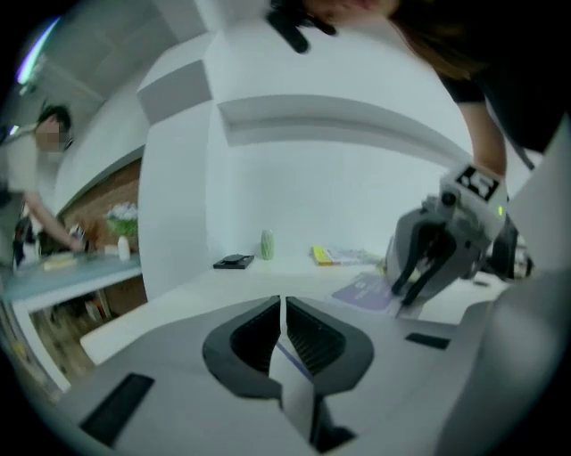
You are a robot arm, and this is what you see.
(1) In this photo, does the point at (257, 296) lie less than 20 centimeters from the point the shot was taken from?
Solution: No
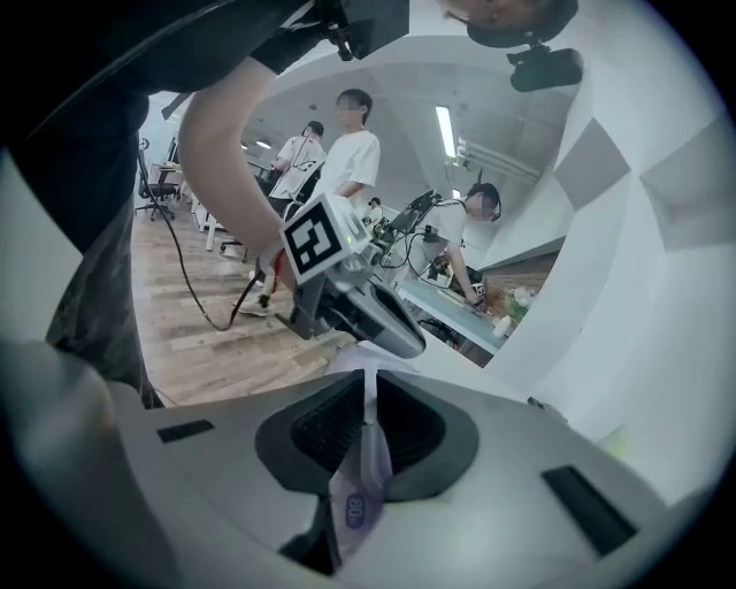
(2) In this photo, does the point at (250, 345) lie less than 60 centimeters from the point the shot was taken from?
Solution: No
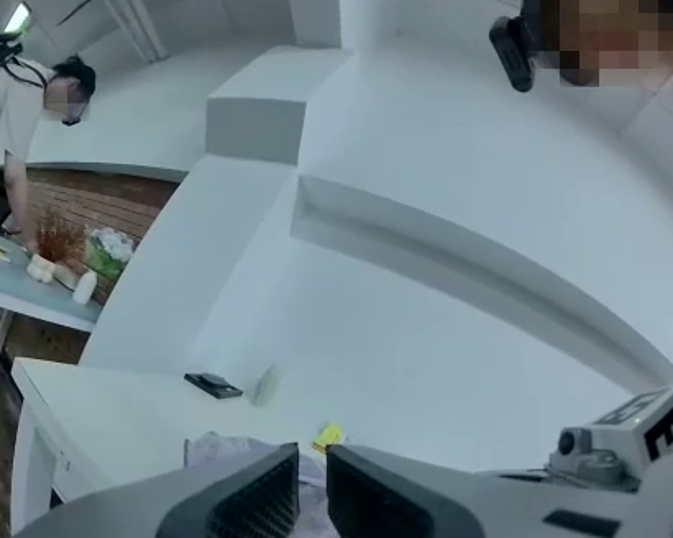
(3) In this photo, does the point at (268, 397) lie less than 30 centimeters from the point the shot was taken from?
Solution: No
